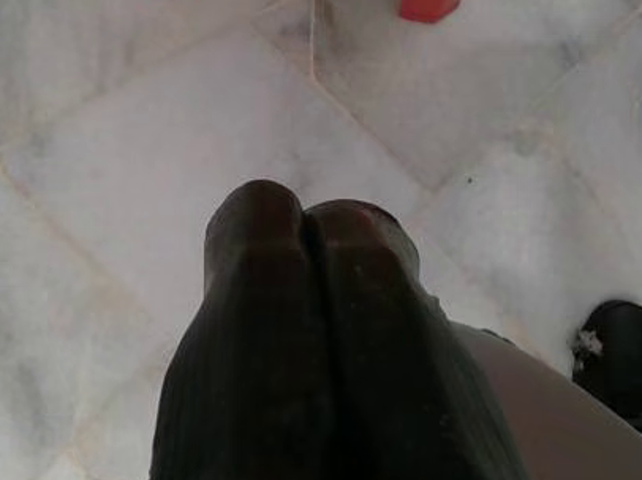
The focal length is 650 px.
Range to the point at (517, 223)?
Depth: 65.7 cm.

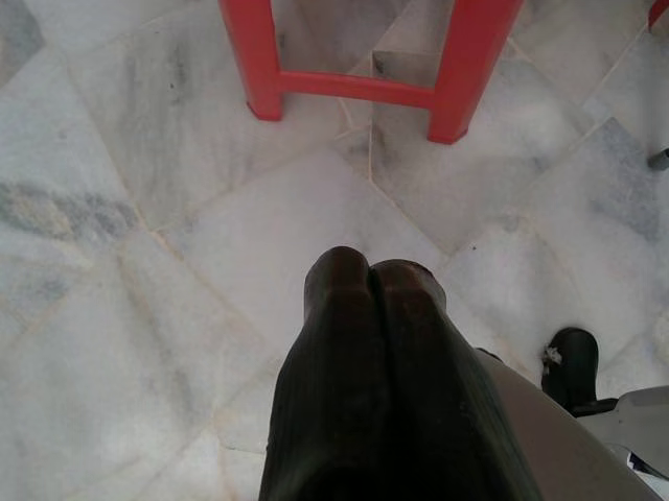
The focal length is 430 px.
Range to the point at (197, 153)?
Depth: 66.2 cm.

